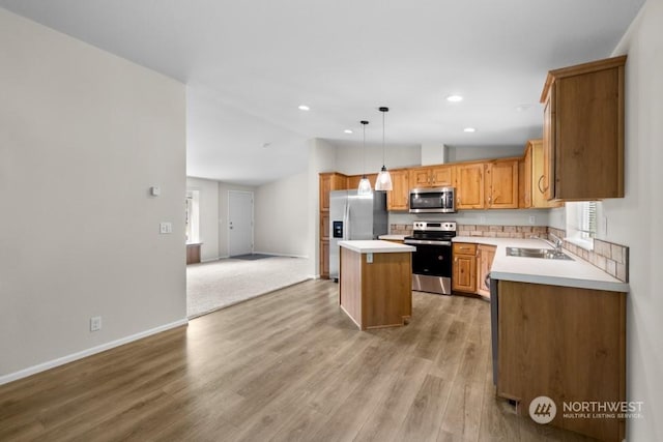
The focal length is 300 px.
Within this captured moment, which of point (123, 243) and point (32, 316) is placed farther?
point (123, 243)

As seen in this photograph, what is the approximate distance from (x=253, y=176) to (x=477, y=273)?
642cm

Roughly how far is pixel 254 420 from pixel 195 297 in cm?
317

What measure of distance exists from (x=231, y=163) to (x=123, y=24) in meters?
4.90

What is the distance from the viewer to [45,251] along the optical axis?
2.45 m

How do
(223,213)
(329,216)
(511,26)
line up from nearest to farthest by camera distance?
1. (511,26)
2. (329,216)
3. (223,213)

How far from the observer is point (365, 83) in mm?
3117

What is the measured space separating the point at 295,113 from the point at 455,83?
2.17 m

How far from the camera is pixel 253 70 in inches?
118

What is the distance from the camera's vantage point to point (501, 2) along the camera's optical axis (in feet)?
6.12

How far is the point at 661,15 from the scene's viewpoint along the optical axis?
1.40m

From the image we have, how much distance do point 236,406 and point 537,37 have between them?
129 inches

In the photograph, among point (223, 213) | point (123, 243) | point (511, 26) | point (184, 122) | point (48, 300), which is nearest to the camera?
point (511, 26)

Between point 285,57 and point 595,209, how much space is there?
2901mm

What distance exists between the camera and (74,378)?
232 cm

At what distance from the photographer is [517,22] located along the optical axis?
6.66ft

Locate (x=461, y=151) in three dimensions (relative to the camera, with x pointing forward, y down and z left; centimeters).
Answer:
(541, -124, -231)

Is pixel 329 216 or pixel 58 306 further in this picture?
pixel 329 216

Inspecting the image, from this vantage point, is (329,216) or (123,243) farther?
(329,216)

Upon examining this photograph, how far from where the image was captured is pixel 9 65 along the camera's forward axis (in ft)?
7.42

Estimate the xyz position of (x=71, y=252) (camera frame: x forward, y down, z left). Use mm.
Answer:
(2592, 265, 2211)

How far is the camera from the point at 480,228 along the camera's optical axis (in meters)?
5.19

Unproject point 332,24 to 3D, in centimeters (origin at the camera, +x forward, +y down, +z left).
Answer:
(219, -141, 0)
